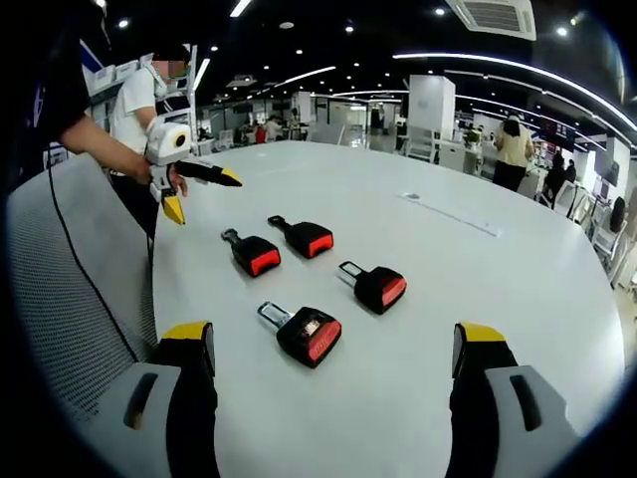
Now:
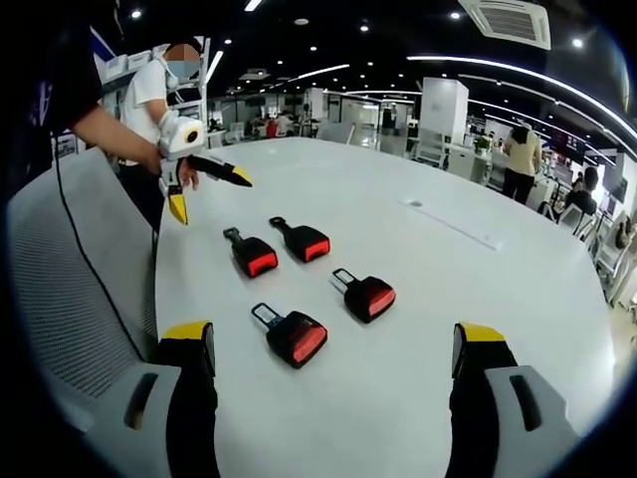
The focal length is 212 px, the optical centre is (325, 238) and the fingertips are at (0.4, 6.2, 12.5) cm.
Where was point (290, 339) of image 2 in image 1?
[303, 336]
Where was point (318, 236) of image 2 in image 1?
[321, 231]
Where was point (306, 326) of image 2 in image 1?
[319, 321]
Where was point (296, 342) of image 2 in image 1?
[310, 339]
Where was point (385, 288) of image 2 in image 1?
[396, 277]
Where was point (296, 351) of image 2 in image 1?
[311, 349]
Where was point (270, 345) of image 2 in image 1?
[280, 344]
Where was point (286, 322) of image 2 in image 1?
[296, 319]
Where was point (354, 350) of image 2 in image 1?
[369, 342]
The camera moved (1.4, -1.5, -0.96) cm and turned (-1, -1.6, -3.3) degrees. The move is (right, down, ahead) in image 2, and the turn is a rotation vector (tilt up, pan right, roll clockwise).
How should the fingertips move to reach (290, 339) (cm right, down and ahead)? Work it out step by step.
In image 1: (303, 336)
Lens distortion: too large to triangulate
Estimated depth ≈ 19.3 cm
Right of the camera ≈ -3.6 cm
Down from the camera ≈ 10.1 cm
From the fingertips = (right, down, depth) - fingertips = (-3.6, 10.1, 19.3) - (0.4, 6.2, 12.5) = (-4.0, 3.9, 6.8) cm
Would closing now pinch that exact spot? no
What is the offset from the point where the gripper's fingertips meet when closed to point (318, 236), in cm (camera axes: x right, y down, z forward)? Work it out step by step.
In image 1: (321, 231)
Lens distortion: small
With the camera's turn undone = (321, 231) rotated by (1, 1.6, 3.3) degrees = (327, 227)
Shift in x = 327 - 318 = 9 px, too small to triangulate
Estimated depth ≈ 34.8 cm
Right of the camera = (x - centre x) * depth / focal length = (318 - 325) * 34.8 / 212 = -1.1 cm
Down from the camera = (y - centre y) * depth / focal length = (236 - 238) * 34.8 / 212 = -0.3 cm
From the fingertips = (right, down, depth) - fingertips = (-1.1, -0.3, 34.8) - (0.4, 6.2, 12.5) = (-1.5, -6.5, 22.3) cm
Would closing now pinch that exact spot? no
